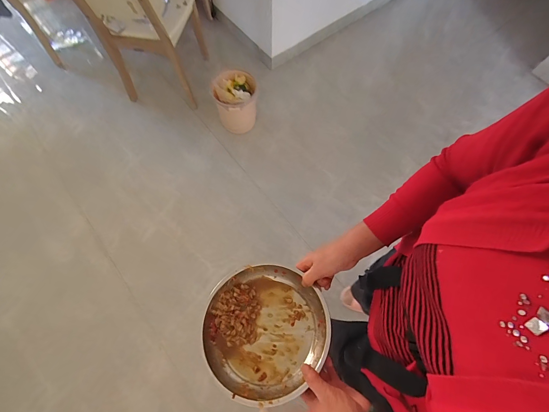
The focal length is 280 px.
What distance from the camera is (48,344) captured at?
1.173 meters

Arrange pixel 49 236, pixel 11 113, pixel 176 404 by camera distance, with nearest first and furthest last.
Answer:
pixel 176 404 < pixel 49 236 < pixel 11 113

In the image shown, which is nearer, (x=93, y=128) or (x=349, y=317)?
(x=349, y=317)

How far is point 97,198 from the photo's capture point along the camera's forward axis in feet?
4.495

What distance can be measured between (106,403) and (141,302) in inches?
15.39

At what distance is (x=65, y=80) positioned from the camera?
5.088 feet

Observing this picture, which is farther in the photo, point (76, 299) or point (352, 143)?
point (352, 143)

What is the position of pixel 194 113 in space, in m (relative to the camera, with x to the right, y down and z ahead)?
(-0.454, -0.521, 1.550)

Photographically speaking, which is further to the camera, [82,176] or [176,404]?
[82,176]

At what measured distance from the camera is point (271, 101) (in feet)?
5.253

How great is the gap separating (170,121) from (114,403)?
1337 mm

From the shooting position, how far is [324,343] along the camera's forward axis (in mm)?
454

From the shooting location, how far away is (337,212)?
1.387 meters

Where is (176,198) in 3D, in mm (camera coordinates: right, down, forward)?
(-490, -37, 1375)

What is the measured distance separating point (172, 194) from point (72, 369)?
837mm

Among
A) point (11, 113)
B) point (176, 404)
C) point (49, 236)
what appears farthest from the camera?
point (11, 113)

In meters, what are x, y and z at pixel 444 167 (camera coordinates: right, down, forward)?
(0.249, -0.056, 0.405)

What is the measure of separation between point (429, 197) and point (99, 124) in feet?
5.833

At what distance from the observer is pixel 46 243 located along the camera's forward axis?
4.306 feet

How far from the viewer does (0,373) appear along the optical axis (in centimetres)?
113.3

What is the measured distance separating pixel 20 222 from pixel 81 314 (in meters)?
0.574

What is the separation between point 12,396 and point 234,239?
1.070 m

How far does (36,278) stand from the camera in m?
1.265
